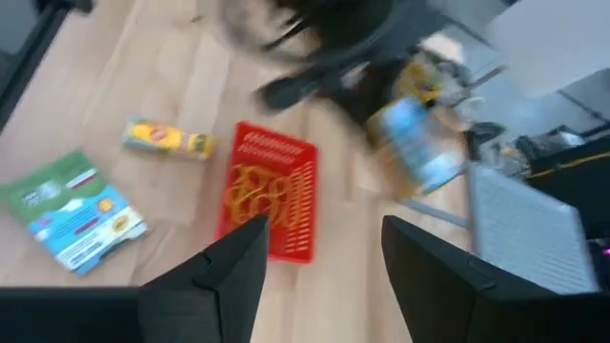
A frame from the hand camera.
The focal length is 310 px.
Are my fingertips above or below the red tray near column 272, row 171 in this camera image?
below
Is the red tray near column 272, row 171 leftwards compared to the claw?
yes
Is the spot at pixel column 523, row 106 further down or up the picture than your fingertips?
up
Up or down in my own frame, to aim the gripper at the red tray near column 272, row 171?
down
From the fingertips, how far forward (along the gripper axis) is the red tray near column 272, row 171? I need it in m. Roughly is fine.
0.29
